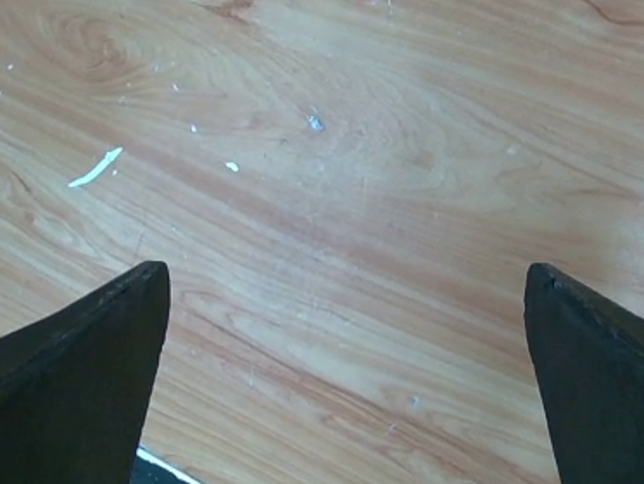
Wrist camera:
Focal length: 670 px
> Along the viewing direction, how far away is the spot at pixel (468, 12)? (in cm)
26.3cm
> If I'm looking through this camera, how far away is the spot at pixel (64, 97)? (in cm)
32.6cm
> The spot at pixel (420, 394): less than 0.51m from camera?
yes
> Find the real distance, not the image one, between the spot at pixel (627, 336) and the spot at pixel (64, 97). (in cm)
29.6cm
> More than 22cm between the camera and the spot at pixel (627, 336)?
no
